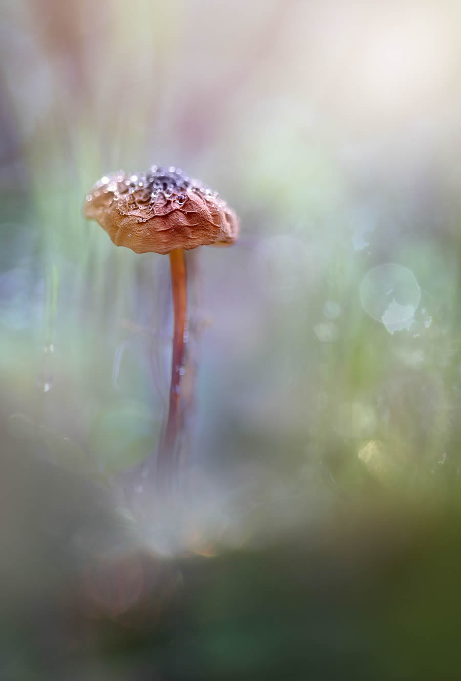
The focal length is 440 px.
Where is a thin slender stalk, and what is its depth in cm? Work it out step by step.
Position in the image: (175, 359)
Edges: (163, 477), (182, 248)
Size in the image = √((182 - 163)² + (477 - 248)²) = 230 px
Real size ≈ 2.4 cm
Distance = focal length × real size / size in the image = 440 × 2.4 / 230 = 4.6 cm
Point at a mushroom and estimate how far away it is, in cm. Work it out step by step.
Position in the image: (162, 231)
Edges: (154, 165), (165, 467)
Size in the image = √((165 - 154)² + (467 - 165)²) = 302 px
Real size ≈ 2.7 cm
Distance = focal length × real size / size in the image = 440 × 2.7 / 302 = 3.9 cm
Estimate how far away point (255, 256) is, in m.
0.057
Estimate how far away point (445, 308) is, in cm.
4.8
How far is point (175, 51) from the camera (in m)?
0.052
